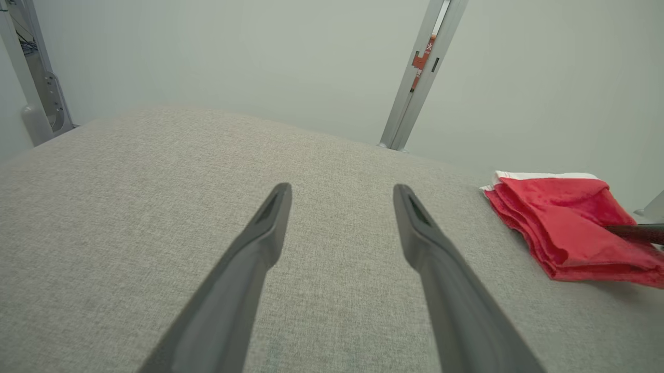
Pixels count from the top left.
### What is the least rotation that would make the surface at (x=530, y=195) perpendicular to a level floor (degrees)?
80 deg.

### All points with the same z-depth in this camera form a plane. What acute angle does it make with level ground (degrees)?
52 deg.

